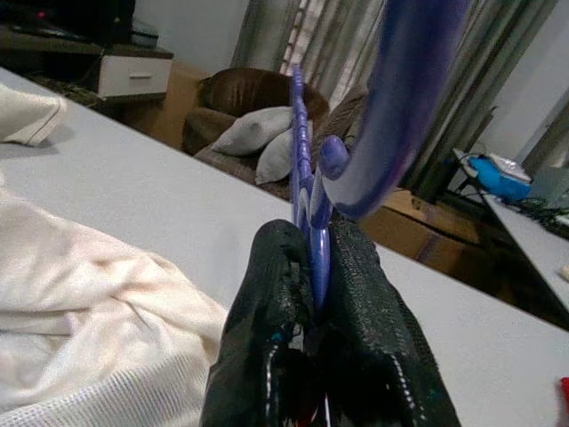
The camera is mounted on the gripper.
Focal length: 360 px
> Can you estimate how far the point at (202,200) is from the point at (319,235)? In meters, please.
0.490
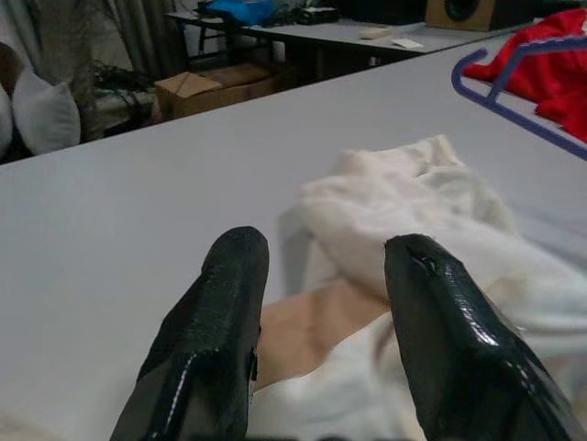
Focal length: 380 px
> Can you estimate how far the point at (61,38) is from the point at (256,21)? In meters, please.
0.640
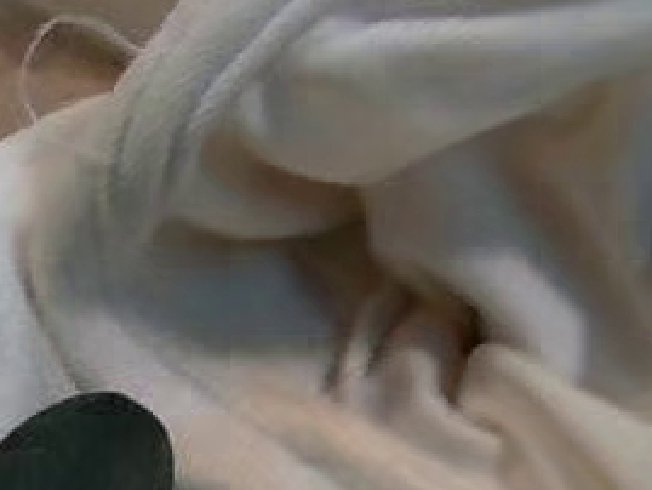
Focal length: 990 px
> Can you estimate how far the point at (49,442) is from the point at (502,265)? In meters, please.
0.058
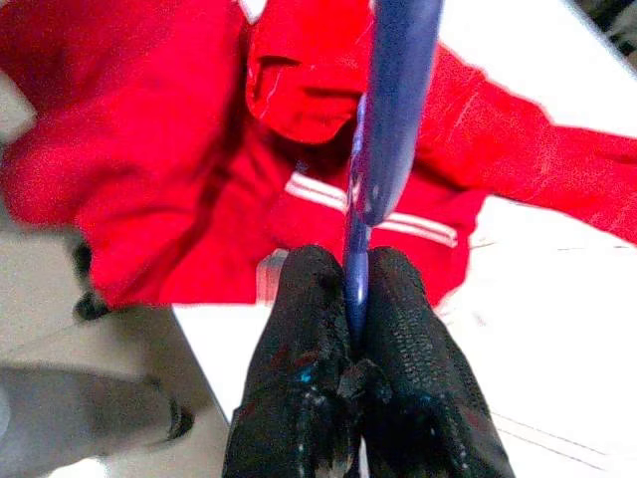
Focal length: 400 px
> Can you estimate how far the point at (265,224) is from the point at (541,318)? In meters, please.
0.178
